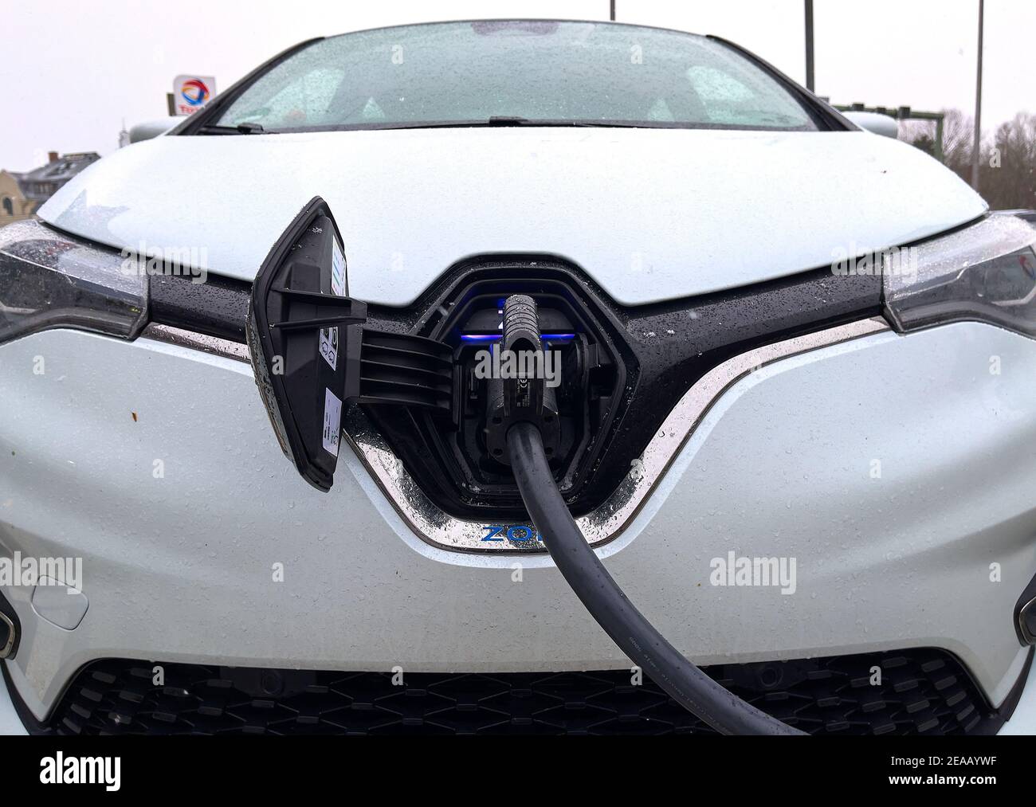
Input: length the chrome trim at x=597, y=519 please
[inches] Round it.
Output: 36 inches.
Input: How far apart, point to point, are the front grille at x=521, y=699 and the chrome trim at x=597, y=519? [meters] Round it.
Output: 0.25 meters.
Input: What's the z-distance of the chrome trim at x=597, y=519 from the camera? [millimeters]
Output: 1424 millimeters.
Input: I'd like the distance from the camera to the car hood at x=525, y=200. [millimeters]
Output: 1570 millimeters.
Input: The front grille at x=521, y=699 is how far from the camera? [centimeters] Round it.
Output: 146 centimeters.
